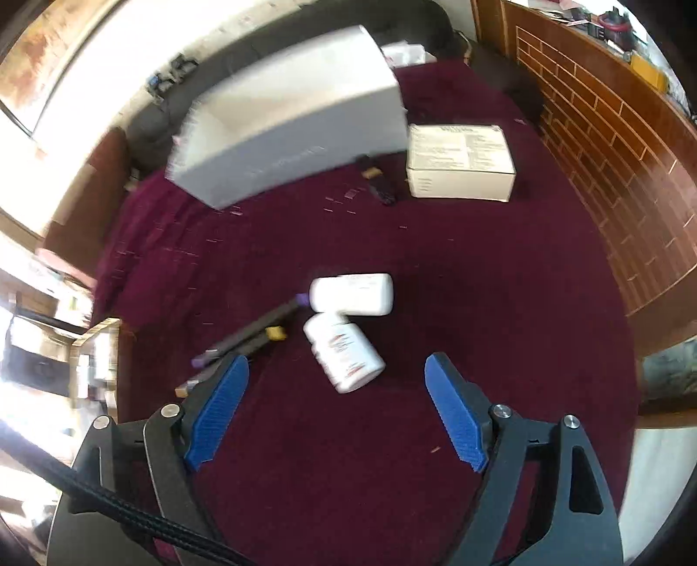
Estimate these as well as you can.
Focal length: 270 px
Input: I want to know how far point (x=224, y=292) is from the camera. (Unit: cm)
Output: 28.8 cm
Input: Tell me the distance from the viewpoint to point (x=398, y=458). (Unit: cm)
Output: 17.0 cm
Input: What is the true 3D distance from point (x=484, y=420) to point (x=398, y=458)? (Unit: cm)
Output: 13.8 cm
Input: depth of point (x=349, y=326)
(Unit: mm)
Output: 195 mm
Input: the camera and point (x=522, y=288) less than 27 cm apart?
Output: yes
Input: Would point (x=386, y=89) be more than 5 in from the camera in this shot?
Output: yes
